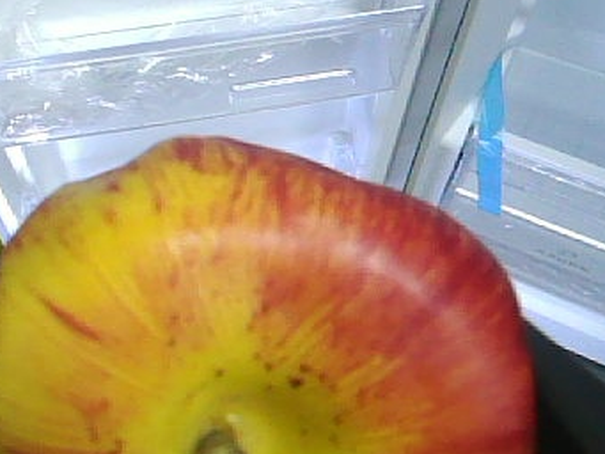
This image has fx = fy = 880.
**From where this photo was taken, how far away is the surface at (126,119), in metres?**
~0.523 metres.

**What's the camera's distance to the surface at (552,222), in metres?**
~1.010 metres.

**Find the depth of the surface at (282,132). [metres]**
~0.717 metres.

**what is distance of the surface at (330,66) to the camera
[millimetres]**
~525 millimetres.

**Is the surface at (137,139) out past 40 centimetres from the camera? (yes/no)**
Yes.

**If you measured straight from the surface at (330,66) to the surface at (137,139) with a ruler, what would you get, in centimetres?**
~20.6 centimetres.

